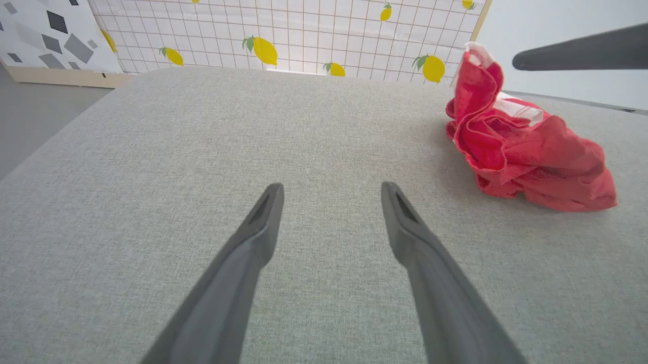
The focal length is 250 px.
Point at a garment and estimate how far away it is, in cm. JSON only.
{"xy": [529, 158], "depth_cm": 18.6}
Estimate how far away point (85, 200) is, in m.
0.204
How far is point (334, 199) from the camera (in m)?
0.212
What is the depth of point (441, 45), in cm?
80.8
